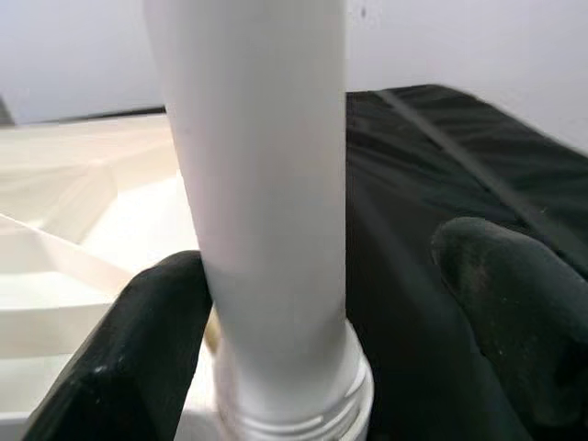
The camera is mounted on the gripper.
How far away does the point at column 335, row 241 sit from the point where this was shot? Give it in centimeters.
approx. 8.5 cm

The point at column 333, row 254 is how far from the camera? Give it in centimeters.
approx. 8.6 cm

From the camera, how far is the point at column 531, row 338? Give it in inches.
approx. 2.5 in

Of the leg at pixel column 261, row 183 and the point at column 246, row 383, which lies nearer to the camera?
the leg at pixel column 261, row 183

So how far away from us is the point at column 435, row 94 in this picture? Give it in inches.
approx. 19.9 in

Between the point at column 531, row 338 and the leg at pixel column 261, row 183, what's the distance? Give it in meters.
approx. 0.054 m

